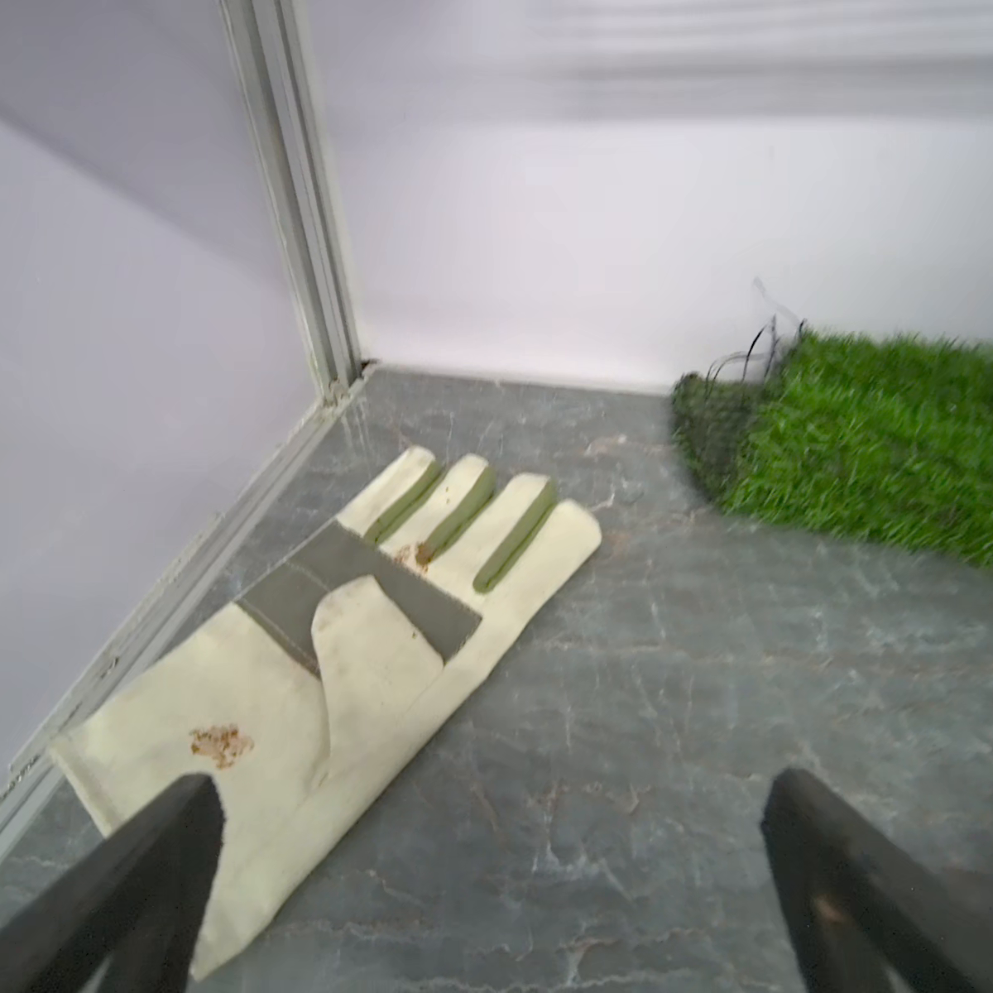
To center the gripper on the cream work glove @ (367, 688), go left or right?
left
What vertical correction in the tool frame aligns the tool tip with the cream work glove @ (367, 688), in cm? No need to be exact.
10 down
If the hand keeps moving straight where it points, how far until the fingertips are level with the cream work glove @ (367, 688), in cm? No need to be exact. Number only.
13
